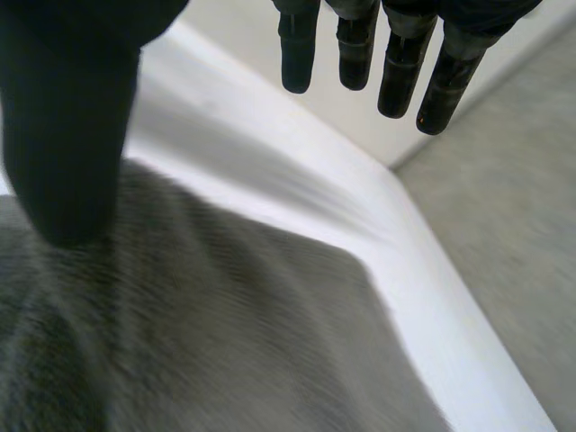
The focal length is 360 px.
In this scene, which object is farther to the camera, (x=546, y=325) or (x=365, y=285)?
(x=546, y=325)

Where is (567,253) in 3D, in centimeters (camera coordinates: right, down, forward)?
(46.9, 6.7, 58.3)

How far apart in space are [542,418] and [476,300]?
0.201m

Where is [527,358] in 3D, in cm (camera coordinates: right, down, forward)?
(39.7, 23.8, 57.4)

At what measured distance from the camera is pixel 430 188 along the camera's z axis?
819 mm

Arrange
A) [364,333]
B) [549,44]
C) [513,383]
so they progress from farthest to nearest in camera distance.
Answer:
[549,44] > [513,383] > [364,333]

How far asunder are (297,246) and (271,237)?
0.110 ft

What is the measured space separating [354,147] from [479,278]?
0.367 metres

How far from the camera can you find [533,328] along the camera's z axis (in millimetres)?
583

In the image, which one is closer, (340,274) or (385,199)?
(340,274)

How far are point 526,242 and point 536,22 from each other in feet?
1.461

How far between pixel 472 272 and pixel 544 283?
0.119 m

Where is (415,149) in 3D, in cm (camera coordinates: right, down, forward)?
(32.4, -15.7, 87.7)

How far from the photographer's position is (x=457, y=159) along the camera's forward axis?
2.601 ft

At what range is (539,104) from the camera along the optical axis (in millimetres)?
699

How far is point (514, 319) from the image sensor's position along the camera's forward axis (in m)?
0.607

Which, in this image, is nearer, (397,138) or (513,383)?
(513,383)

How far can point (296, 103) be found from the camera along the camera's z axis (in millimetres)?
699

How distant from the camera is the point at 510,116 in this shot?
735mm

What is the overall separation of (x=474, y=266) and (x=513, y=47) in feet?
1.530

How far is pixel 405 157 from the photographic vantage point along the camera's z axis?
888 mm

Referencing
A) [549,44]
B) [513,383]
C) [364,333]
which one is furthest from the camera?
[549,44]

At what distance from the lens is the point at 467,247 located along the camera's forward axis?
0.709 metres
